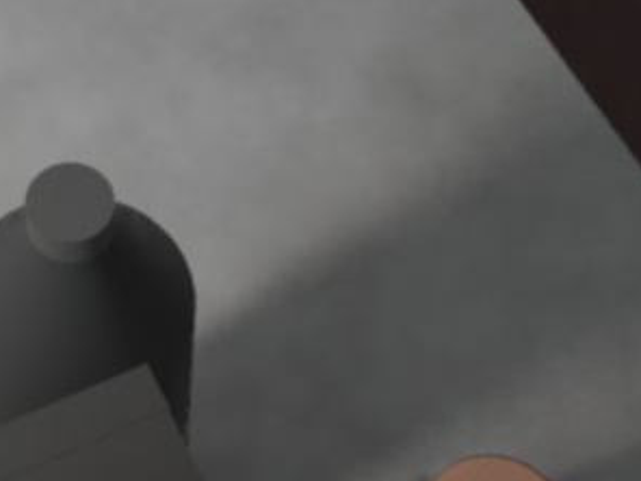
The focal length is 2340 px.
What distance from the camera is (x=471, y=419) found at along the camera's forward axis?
1093 millimetres

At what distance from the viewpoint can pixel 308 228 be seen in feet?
3.713

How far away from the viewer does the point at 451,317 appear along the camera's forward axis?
1.116 meters

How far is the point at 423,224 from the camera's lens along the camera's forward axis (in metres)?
1.137
